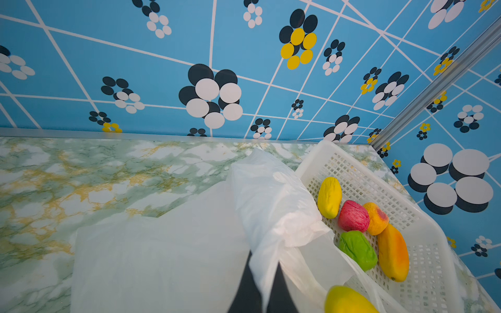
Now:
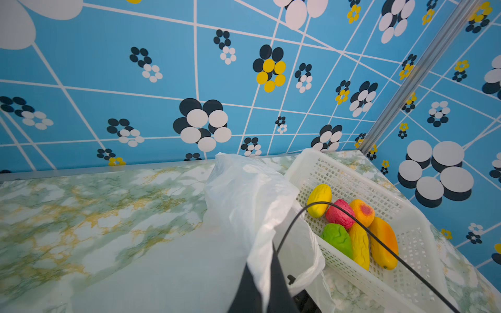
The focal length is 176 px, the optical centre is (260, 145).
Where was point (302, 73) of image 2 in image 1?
[332, 52]
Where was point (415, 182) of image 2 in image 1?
[426, 187]
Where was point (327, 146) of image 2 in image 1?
[339, 138]
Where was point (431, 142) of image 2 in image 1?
[453, 147]
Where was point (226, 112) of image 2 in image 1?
[240, 86]
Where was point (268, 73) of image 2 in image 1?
[295, 47]
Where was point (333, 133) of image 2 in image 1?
[348, 124]
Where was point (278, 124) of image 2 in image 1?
[294, 107]
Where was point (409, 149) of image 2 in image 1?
[426, 152]
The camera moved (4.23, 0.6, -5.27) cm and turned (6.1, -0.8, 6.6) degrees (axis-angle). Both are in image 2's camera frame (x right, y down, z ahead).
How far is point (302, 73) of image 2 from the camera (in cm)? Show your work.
Same point in image 1: (332, 52)
Lens distortion: small, but non-square pixels can throw off triangulation
Depth ≈ 51.3 cm
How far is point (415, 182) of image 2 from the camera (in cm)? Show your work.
Same point in image 1: (426, 187)
Lens distortion: small
With the camera's turn undone = (426, 187) rotated by (-6.1, 0.8, -6.6) degrees = (440, 187)
Disparity in x = 440 - 415 = 25 px
Pixels from centre = 440 - 260 = 180 px
Depth = (focal length · move right - pixels from centre · move ahead) / disparity = (176 · 4.23 - 180 · (-5.27)) / 25 = (744.48 - (-948.6)) / 25 = 1693.08 / 25 = 67.7 cm
